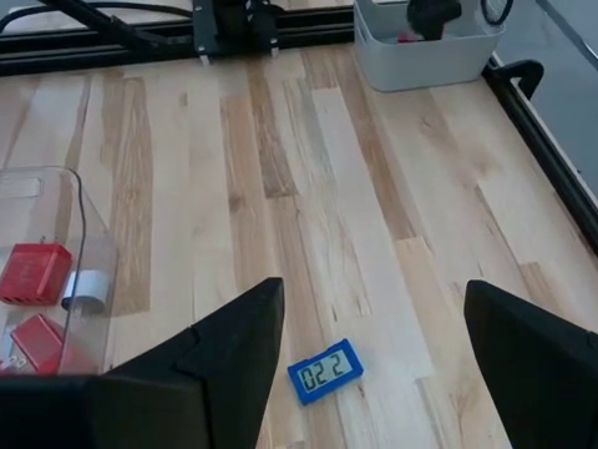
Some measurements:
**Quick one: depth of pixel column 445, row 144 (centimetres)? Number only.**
52.9

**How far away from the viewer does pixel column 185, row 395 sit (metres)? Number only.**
0.055

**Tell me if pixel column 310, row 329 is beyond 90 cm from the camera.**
Nope.

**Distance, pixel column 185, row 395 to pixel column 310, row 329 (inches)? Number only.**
14.0

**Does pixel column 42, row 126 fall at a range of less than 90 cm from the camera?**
Yep.

